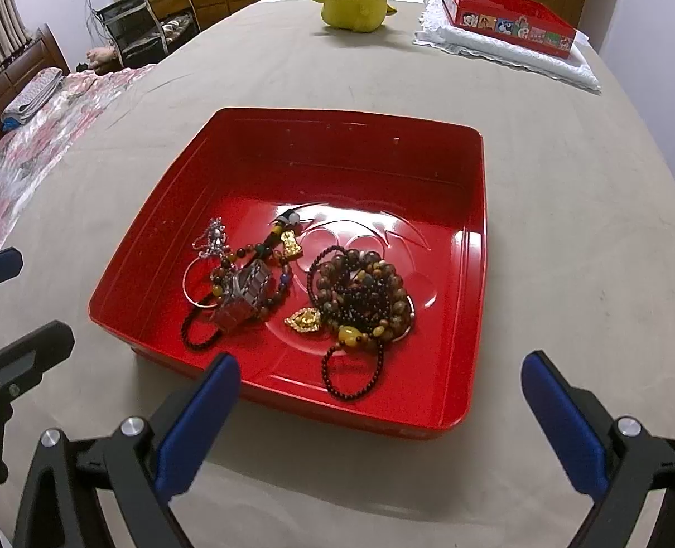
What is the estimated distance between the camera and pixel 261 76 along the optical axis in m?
0.46

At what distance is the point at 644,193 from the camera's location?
291mm

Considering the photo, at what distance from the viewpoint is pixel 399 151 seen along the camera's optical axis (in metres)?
0.29

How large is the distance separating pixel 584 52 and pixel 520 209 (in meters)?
0.69

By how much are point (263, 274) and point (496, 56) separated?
53.4cm

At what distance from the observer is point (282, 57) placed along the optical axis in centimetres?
49.0

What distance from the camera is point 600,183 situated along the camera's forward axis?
11.89 inches

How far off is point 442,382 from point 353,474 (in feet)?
0.28

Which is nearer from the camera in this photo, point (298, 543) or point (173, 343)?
point (298, 543)

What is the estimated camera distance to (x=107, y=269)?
210mm

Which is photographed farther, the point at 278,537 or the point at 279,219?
the point at 279,219

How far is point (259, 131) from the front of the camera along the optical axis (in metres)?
0.31

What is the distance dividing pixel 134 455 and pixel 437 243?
0.26 meters

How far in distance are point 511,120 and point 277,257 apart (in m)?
0.34

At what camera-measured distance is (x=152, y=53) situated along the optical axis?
171.2 cm

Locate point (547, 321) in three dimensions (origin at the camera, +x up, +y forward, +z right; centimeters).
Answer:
(-3.9, 22.9, 16.2)

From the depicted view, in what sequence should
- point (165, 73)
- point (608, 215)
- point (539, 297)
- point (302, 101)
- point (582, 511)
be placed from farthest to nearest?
point (165, 73), point (302, 101), point (608, 215), point (539, 297), point (582, 511)

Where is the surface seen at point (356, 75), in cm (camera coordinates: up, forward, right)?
(28.4, 43.3, 1.9)

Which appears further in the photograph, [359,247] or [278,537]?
[359,247]

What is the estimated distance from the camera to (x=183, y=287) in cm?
27.2

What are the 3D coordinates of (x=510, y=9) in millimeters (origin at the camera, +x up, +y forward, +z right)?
(634, 554, 389)

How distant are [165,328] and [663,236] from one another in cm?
52.0

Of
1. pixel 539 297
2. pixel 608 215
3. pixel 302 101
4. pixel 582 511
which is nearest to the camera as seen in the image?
pixel 582 511
